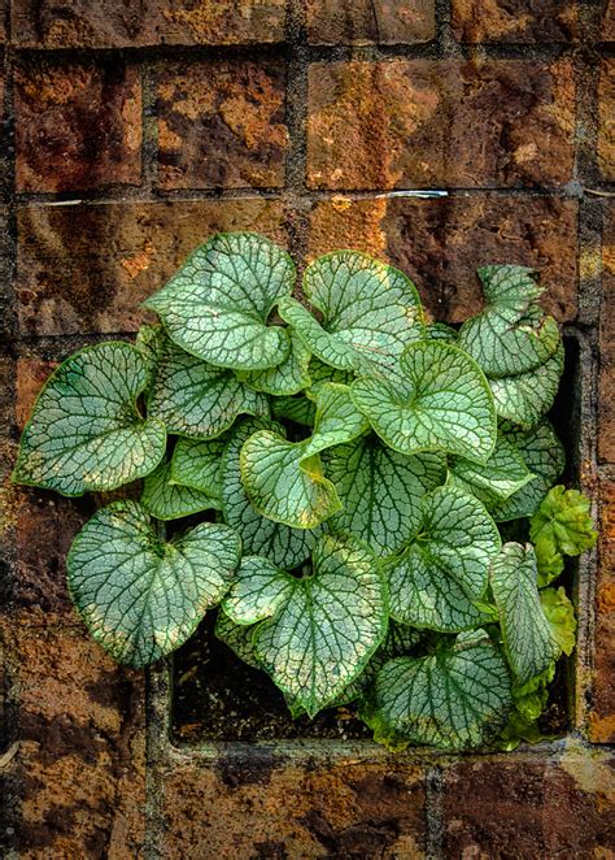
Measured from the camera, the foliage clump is 97.3 centimeters away.
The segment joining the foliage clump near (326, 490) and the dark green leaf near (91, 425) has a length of 18.3 centimeters.
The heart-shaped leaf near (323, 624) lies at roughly 98.6 centimeters from the camera.
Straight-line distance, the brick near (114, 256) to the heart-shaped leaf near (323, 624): 31.5 centimeters.
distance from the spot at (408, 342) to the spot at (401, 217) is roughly 10.2 centimeters
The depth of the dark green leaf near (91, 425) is 102.2 centimeters.
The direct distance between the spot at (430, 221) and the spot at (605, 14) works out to 19.8 centimeters.
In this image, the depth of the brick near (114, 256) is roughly 105.2 centimeters.
